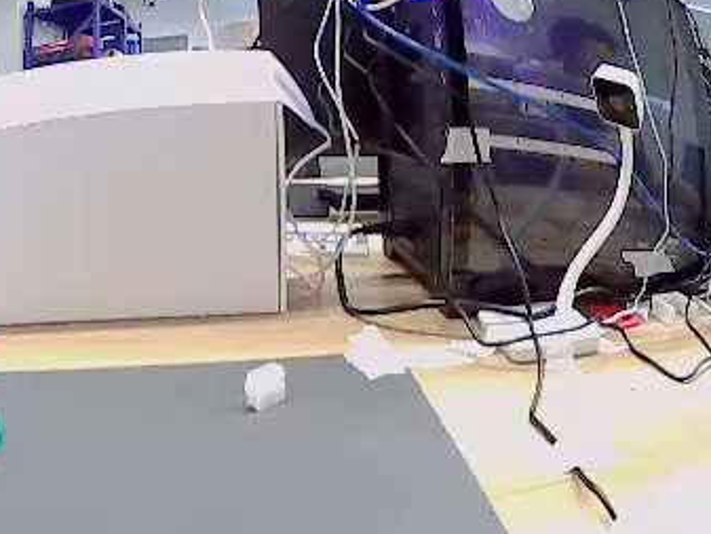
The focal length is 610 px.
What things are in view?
There is a small white object on a grey mat, a large pale box, a glossy black case, a white curved-neck device, and several black, white and blue cables.
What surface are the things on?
A light wooden table with a grey mat
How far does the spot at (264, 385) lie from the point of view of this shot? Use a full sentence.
Along the camera's viewing axis, the spot at (264, 385) is 14.8 inches out.
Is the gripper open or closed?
I can't tell, because no gripper fingers are clearly visible in the photo.
